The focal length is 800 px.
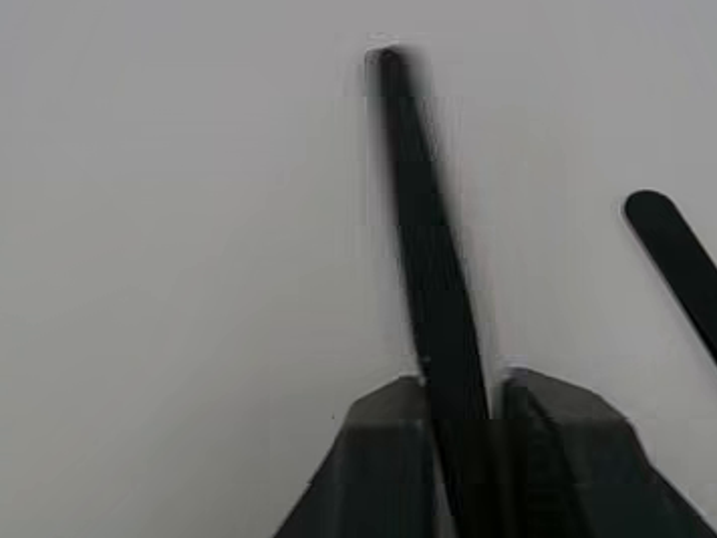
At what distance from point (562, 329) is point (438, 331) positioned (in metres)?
0.02

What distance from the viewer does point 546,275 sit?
121 mm

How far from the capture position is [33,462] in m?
0.10

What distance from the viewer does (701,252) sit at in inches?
4.70

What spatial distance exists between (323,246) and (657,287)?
0.170 feet

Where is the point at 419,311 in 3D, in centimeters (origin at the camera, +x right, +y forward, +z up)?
(0.8, 10.9, -0.6)

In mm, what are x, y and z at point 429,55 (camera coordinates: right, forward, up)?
(14, 154, 41)

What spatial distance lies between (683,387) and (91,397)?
8.2 centimetres

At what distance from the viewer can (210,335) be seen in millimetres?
114

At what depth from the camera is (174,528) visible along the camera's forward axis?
0.10 m

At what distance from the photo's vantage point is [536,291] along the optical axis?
0.12 m

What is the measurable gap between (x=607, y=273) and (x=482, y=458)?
0.04 m

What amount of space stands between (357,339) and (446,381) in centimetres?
1.7

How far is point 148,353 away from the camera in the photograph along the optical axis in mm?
113

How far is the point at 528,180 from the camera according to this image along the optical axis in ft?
0.44

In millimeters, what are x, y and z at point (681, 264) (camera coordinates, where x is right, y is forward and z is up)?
(49, 118, 1)

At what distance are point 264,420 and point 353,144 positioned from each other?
56 millimetres

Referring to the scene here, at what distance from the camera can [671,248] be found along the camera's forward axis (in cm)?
12.0
